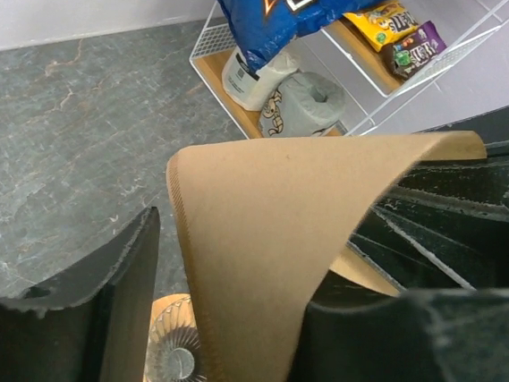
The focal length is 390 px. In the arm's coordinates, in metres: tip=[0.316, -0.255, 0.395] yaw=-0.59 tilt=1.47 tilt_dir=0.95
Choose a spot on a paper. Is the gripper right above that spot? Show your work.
Paper: pixel (274, 196)
Going straight down, the gripper lands at: (198, 216)
Gap right in the image ≈ 0.004 m
Gap up in the image ≈ -0.017 m (measured in the arm's xy plane; from this camera angle, the point appears above the landing spot)
Image right, in the arm's axes = (cos(yaw), sin(yaw)) = (cos(-0.59), sin(-0.59)) = (0.831, -0.556)
Image up, in the arm's axes = (-sin(yaw), cos(yaw)) = (0.556, 0.831)
Move = gap right × image right + gap up × image up = 0.004 × (0.831, -0.556) + (-0.017) × (0.556, 0.831) = (-0.006, -0.016) m
Target = tip + move = (0.316, -0.255) + (-0.006, -0.016) = (0.310, -0.271) m
Distance to move = √((-0.006)² + (-0.016)²) = 0.017 m
Lined up (within 0.02 m)? 0.017 < 0.02, so yes
